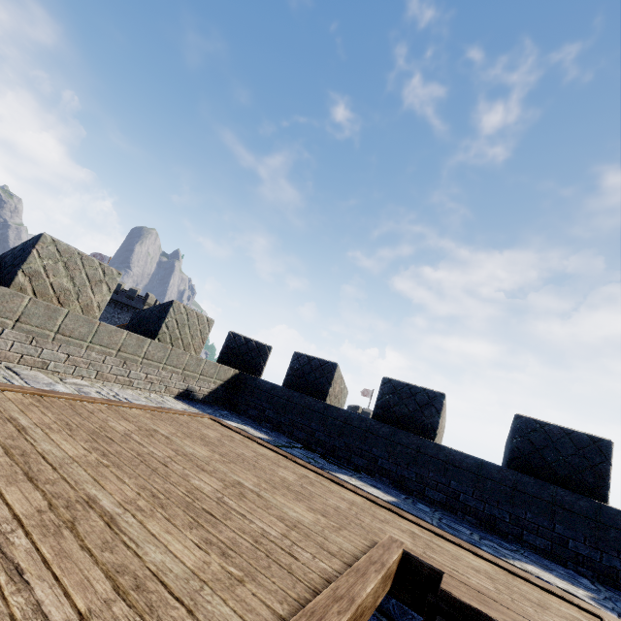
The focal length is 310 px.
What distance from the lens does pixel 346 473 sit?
549 cm

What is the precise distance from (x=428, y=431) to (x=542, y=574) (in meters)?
2.65

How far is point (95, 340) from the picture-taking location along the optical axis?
5430 mm

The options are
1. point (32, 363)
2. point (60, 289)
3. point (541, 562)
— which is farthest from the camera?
point (60, 289)

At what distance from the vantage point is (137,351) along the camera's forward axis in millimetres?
6094

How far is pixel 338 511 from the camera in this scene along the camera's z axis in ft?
11.2

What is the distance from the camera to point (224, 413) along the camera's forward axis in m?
7.27

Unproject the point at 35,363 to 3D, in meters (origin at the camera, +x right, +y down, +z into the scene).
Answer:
(-4.24, 0.81, 4.78)

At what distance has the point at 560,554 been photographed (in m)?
4.64

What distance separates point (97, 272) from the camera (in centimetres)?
554

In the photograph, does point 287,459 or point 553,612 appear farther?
point 287,459

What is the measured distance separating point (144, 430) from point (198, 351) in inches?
156

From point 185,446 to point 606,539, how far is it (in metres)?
6.06

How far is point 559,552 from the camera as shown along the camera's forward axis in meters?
4.65

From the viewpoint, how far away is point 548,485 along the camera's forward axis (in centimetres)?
497

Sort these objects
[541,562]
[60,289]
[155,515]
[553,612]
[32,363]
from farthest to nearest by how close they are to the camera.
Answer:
1. [60,289]
2. [32,363]
3. [541,562]
4. [553,612]
5. [155,515]

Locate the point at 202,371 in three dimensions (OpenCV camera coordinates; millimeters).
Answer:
(-2623, 1470, 7527)

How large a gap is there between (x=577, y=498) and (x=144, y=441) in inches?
247

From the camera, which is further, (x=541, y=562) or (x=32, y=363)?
(x=32, y=363)

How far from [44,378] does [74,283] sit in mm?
1635

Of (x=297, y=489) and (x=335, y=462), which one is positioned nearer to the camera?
(x=297, y=489)

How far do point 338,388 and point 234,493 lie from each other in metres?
5.21

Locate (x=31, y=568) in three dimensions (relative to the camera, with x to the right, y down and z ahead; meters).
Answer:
(-1.19, 1.10, 1.32)
